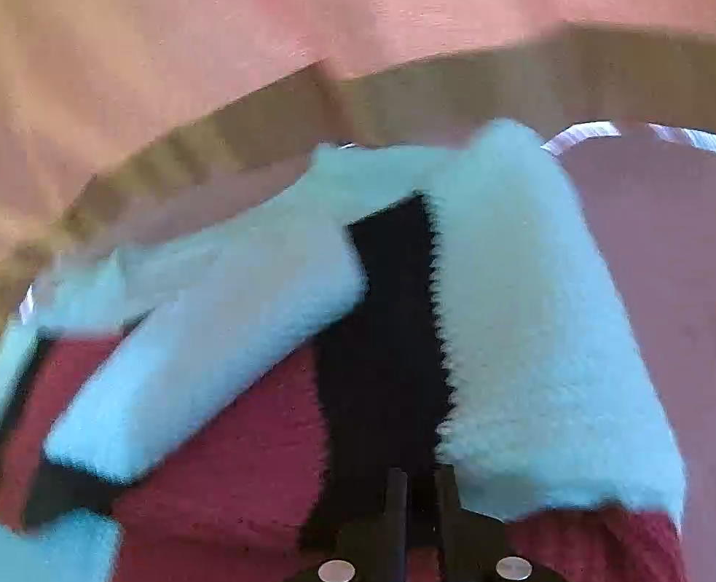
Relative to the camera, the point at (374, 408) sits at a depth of 0.156 metres.
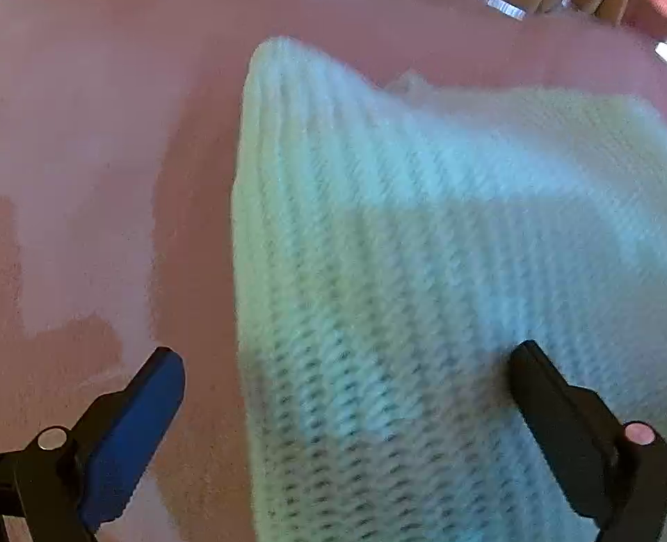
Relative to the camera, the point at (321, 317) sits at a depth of 0.106 metres.
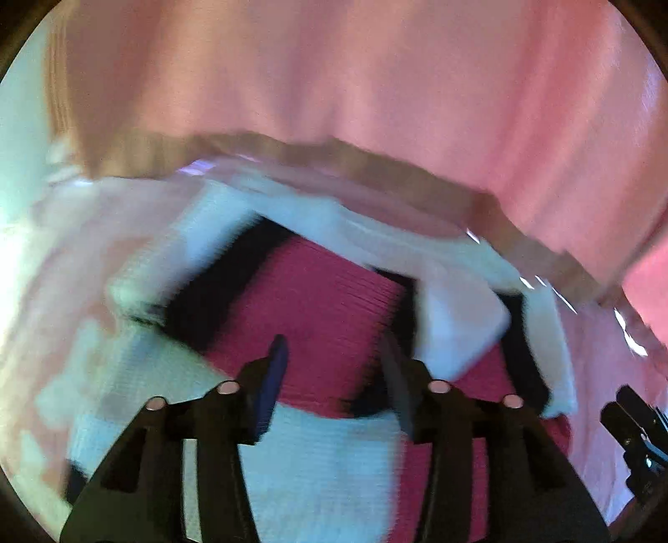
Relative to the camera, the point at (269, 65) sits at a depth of 0.188 metres.
